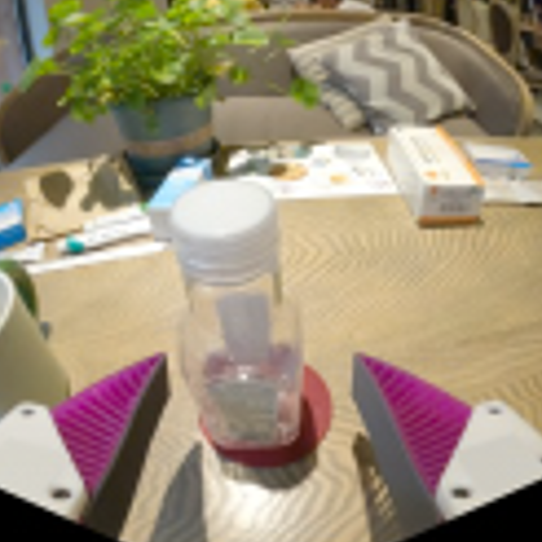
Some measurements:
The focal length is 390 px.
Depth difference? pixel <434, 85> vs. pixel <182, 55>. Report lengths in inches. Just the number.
27.8
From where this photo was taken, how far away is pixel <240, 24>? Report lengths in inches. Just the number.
16.0
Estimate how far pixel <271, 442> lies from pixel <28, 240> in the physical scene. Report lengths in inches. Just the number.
14.6
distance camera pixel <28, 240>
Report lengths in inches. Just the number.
15.7
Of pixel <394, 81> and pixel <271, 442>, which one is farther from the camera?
pixel <394, 81>
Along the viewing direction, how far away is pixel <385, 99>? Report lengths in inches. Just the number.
41.9
